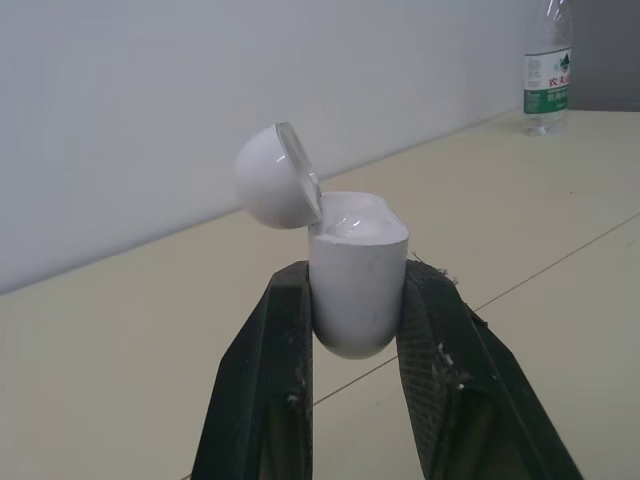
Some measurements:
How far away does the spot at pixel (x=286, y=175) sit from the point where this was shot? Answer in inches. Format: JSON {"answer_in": 2.9}
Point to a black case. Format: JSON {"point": null}
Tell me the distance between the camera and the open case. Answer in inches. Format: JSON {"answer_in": 2.9}
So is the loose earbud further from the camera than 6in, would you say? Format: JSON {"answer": null}
